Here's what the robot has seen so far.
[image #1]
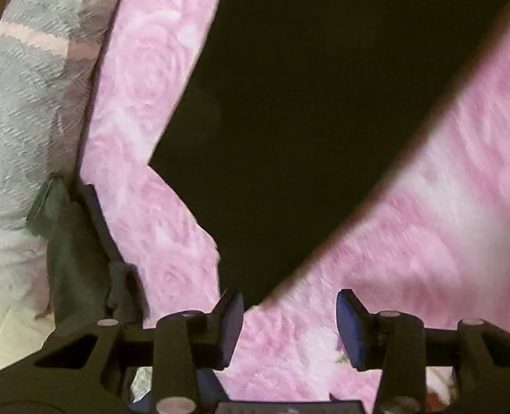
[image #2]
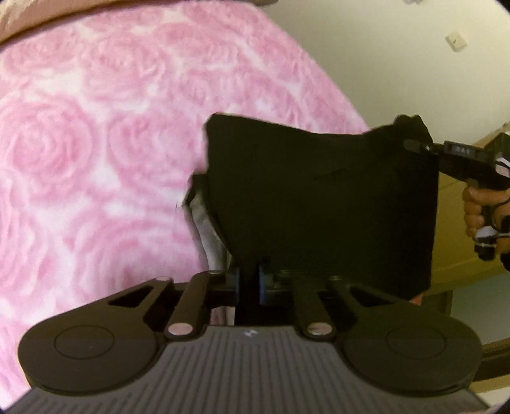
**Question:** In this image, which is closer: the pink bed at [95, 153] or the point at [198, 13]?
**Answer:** The pink bed at [95, 153].

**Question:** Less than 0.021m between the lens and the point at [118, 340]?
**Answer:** Nope.

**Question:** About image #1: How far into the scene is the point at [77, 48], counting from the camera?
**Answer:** 0.417m.

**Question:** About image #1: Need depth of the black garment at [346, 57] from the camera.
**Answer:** 0.191m.

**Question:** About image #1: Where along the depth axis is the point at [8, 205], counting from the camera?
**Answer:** 0.521m.

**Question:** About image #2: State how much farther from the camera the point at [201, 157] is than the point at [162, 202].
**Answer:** 0.034m.

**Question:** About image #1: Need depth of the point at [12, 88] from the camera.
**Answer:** 0.450m.

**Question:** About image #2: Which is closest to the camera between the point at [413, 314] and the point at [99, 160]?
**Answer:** The point at [413, 314].

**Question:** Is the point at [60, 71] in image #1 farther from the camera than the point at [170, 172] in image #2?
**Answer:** Yep.

